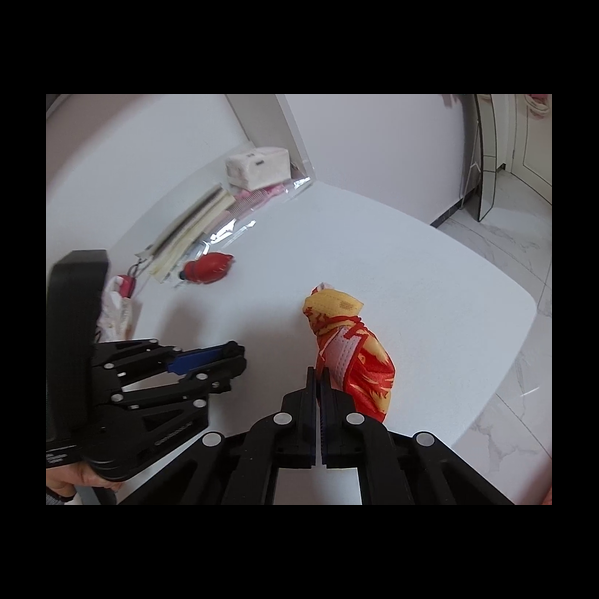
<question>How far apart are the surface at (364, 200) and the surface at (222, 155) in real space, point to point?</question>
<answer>0.353 m</answer>
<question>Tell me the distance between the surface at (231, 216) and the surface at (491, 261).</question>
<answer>1.304 m</answer>
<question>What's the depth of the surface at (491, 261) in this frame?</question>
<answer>0.906 m</answer>
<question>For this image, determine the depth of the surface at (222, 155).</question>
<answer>0.418 m</answer>
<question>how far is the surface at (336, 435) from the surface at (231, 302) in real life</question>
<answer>0.219 m</answer>
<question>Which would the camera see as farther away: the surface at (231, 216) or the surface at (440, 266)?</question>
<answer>the surface at (231, 216)</answer>
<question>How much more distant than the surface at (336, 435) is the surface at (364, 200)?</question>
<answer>0.223 m</answer>
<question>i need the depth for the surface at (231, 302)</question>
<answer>0.262 m</answer>
